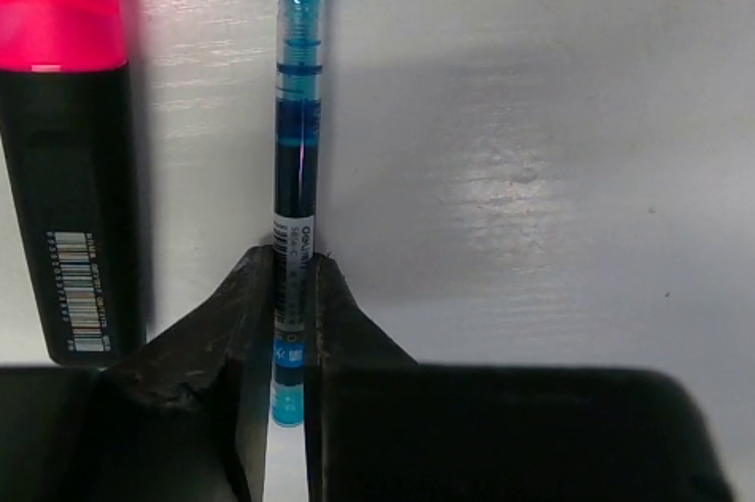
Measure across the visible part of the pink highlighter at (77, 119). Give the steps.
Physical size: about 2.6 cm
Edges: (0, 131), (130, 112)
Size in the image = sqrt((130 - 0)^2 + (131 - 112)^2) = 131 px
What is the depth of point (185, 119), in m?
0.137
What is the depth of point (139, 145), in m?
0.139
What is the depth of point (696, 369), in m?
0.165
